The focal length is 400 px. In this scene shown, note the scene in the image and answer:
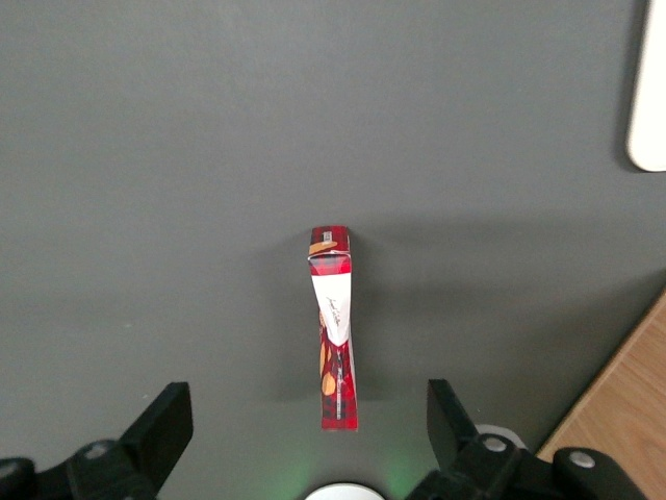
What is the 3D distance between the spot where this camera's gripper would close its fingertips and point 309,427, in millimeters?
446

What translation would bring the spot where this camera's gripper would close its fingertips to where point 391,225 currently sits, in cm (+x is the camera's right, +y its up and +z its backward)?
(7.8, 8.8, -31.2)

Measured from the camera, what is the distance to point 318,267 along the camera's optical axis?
1.252ft

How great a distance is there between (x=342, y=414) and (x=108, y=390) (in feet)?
1.117

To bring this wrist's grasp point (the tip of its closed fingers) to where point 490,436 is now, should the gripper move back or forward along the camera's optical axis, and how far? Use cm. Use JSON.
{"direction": "back", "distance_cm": 5.9}

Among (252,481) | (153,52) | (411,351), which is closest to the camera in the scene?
(153,52)

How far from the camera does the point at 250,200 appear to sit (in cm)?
46.8

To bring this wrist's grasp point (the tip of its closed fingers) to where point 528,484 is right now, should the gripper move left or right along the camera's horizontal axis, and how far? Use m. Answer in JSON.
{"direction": "right", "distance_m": 0.059}

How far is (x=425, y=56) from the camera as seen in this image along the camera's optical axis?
41.8 cm

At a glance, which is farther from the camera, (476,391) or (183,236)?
(476,391)

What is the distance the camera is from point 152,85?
1.408ft

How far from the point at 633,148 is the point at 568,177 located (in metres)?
0.072

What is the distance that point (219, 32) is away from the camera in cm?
41.4

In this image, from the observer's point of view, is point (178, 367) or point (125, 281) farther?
point (178, 367)

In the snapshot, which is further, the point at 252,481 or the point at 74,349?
the point at 252,481

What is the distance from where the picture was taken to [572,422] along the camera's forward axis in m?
0.528

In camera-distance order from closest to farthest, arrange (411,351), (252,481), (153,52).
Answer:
(153,52)
(411,351)
(252,481)

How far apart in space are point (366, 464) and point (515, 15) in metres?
0.591

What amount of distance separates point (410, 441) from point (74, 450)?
0.487 meters

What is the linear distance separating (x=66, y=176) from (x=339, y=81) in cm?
32.9

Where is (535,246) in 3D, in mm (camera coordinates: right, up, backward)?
(238, 11, -480)

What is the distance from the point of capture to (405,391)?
0.545 m

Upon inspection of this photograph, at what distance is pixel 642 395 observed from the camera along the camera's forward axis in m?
0.460

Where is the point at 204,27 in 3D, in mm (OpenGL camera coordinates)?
(-135, 234, -412)

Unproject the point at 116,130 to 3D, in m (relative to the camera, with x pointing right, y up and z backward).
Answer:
(-0.243, 0.138, -0.444)

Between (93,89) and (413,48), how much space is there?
343mm

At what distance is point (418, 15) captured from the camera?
1.334ft
